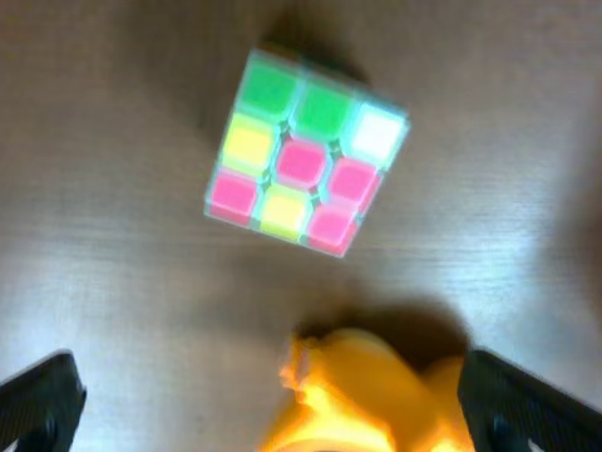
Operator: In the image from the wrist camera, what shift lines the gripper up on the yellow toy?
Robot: Move the gripper 4.5 centimetres right and 9.4 centimetres down.
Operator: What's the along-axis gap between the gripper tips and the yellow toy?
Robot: It's 6.9 centimetres.
